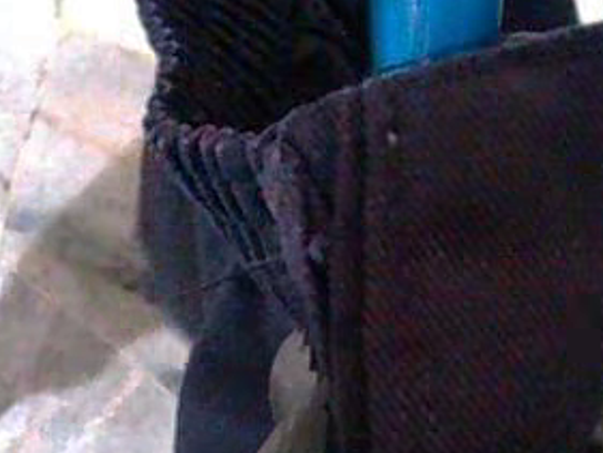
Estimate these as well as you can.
Between the spot at pixel column 123, row 288 and the dark garment at column 490, row 331, the one closer to the camera is the dark garment at column 490, row 331.
The distance between the camera and the spot at pixel column 494, row 198 comes out to 6.0 centimeters.
The distance between the lens and the spot at pixel column 466, row 419 is 5.9 centimeters.
The estimated depth of the spot at pixel column 516, row 312 from the camera is 6.0 centimeters.
The actual distance between the spot at pixel column 466, row 419 and the spot at pixel column 151, row 3 is close to 10.4 centimeters.
The actual distance between the spot at pixel column 123, row 288 and the dark garment at column 490, row 331 is close to 61.4 centimeters.
